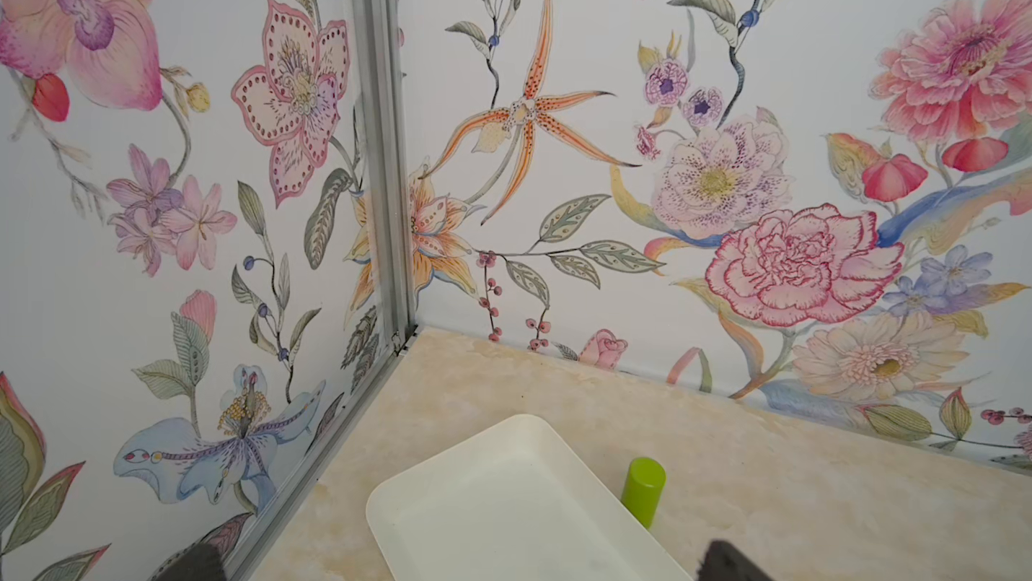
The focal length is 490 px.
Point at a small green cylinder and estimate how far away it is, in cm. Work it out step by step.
Location: (642, 490)
Opposite edges: (634, 515), (652, 460)
Apparent size = √((652 - 634)² + (515 - 460)²) = 58 px
Physical size ≈ 4.7 cm
Depth = focal length × physical size / apparent size = 490 × 4.7 / 58 = 39.7 cm
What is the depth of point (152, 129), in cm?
31.3
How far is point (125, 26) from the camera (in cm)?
28.4
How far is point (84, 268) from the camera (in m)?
0.289
